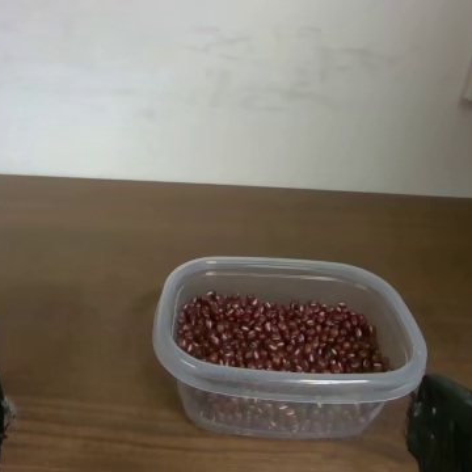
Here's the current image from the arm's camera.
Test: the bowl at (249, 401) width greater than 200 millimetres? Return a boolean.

false

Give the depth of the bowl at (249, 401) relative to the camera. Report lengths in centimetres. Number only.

23.9

